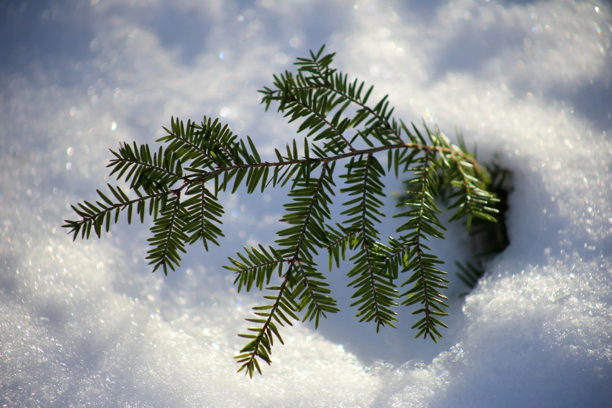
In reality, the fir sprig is 0.164 m wide.
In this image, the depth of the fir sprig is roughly 0.200 m.
